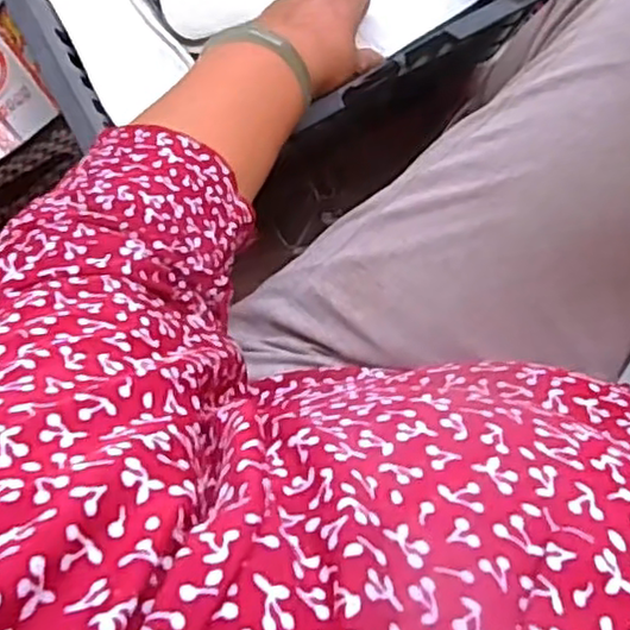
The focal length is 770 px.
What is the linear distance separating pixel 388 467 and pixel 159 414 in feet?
0.22

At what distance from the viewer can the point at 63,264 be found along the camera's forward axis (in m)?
0.29

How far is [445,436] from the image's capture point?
23.1cm

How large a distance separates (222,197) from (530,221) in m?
0.15

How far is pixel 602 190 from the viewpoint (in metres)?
0.32

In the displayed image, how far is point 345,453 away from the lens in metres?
0.22

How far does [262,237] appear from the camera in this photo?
2.549 ft

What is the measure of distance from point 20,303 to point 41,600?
5.15 inches

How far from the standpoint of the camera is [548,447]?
0.23 meters

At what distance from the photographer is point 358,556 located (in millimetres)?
185

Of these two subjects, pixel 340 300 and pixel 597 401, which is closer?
pixel 597 401

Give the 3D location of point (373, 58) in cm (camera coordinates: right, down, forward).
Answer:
(4.3, -18.7, 53.3)

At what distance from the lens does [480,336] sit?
357mm

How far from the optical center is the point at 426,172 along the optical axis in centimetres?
37.2

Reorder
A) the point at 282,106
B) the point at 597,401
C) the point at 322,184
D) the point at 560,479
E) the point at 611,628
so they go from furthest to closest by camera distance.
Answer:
1. the point at 322,184
2. the point at 282,106
3. the point at 597,401
4. the point at 560,479
5. the point at 611,628

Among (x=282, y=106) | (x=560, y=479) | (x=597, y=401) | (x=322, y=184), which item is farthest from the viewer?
(x=322, y=184)

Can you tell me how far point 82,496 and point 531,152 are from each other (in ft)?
0.80

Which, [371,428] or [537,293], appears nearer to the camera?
[371,428]

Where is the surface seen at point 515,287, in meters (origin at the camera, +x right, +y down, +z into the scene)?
(0.090, -0.014, 0.346)

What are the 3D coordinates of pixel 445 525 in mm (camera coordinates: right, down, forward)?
(33, 52, 206)

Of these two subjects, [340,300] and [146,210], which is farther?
[340,300]

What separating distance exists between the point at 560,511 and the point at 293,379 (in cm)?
17.9

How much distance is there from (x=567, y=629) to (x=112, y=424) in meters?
0.12
